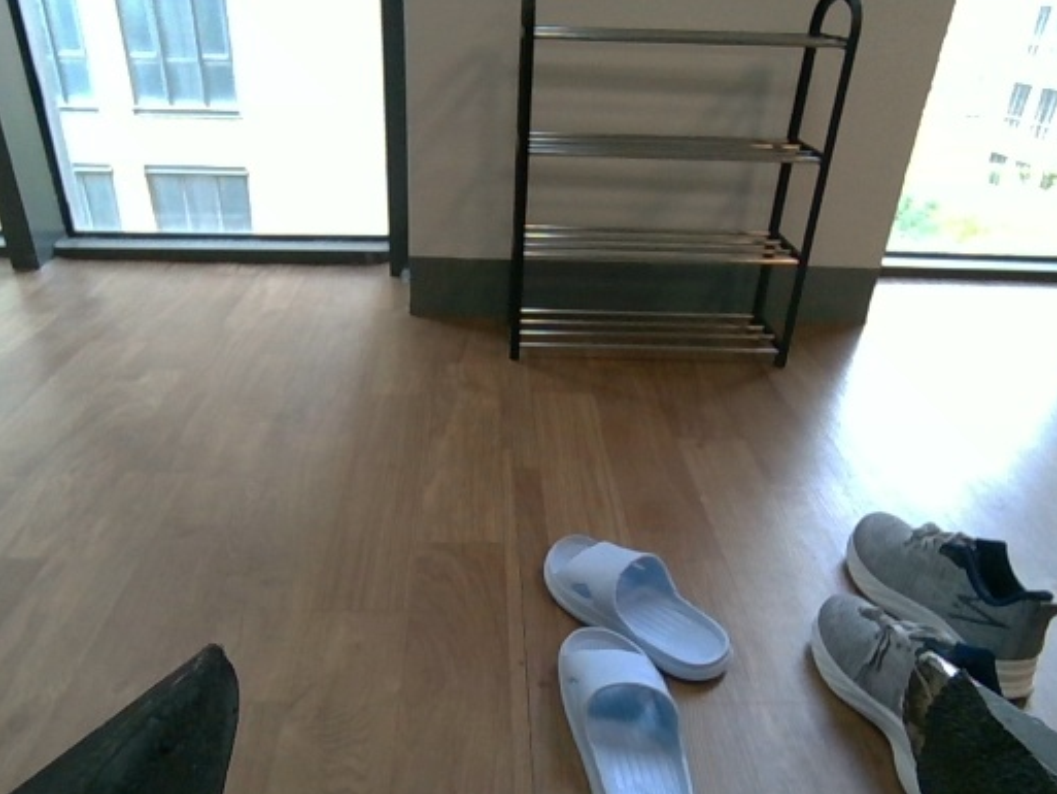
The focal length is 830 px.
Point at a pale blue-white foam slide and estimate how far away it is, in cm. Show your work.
Pixel: (617, 588)
Opposite edges: (553, 548), (729, 656)
Apparent size = √((729 − 553)² + (656 − 548)²) = 206 px
Actual size ≈ 22.2 cm
Distance = focal length × actual size ÷ apparent size = 830 × 22.2 ÷ 206 = 89.4 cm
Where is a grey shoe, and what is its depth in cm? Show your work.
Pixel: (950, 582)
Opposite edges: (864, 519), (1042, 646)
Apparent size = √((1042 − 864)² + (646 − 519)²) = 219 px
Actual size ≈ 22.3 cm
Distance = focal length × actual size ÷ apparent size = 830 × 22.3 ÷ 219 = 84.5 cm
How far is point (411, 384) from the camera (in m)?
1.365
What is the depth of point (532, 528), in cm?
100.7
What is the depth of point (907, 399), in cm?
133.8
